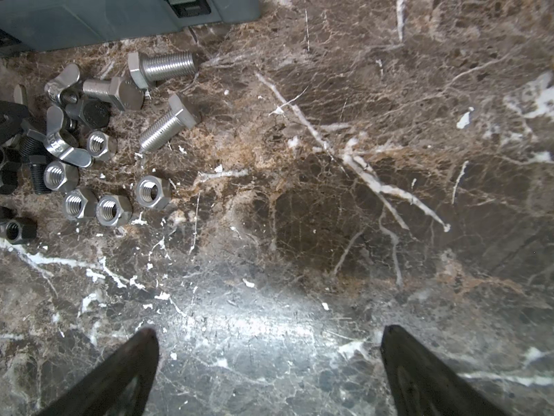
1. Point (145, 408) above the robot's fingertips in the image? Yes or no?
No.
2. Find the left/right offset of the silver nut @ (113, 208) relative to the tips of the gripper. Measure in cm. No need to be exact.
Estimate: 14 centimetres to the left.
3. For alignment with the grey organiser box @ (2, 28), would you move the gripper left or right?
Left, that's it.
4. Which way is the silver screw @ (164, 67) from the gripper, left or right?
That's left.
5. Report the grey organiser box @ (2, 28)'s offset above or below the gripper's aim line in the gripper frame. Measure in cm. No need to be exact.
You'd move 13 centimetres up.
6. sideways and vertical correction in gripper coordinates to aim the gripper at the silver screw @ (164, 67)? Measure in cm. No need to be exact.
Go 9 centimetres to the left and 10 centimetres up.
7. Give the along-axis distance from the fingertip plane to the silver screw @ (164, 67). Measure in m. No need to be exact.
Around 0.15 metres to go.
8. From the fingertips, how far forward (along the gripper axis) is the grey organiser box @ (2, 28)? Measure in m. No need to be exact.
0.17 metres forward.
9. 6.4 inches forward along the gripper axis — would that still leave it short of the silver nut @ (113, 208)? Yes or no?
No
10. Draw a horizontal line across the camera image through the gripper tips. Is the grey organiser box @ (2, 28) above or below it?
The grey organiser box @ (2, 28) appears above the gripper tips in the camera image.
